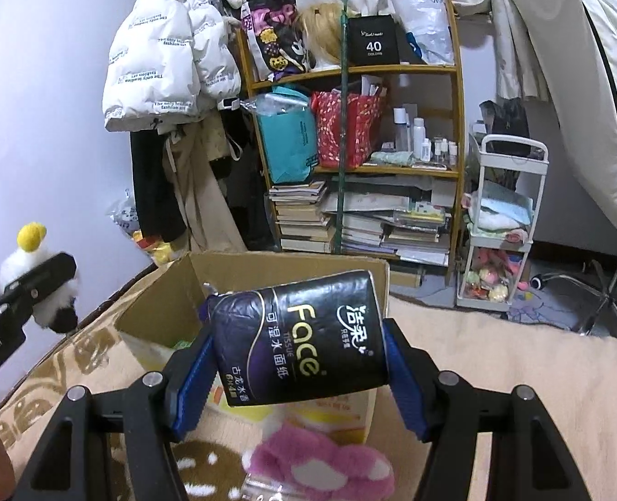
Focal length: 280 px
> How far back from the lens is the spot at <111, 139>? Tell me briefly.
Maybe 93.3 cm.
> Which object has the greater depth, the spot at <463, 109> or the spot at <245, 439>? Tell me briefly.
the spot at <463, 109>
> Would you say the spot at <299, 42> or the spot at <164, 312> is farther from the camera? Tell me briefly.
Probably the spot at <299, 42>.
> I'm trying to figure out if the spot at <99, 407> or the spot at <300, 357> is closer to the camera. Which? Answer in a sentence.
The spot at <99, 407> is closest.
> For the log: distance between the spot at <299, 42> and the spot at <99, 407>? Tell me briefly.
Just about 106.0 cm.
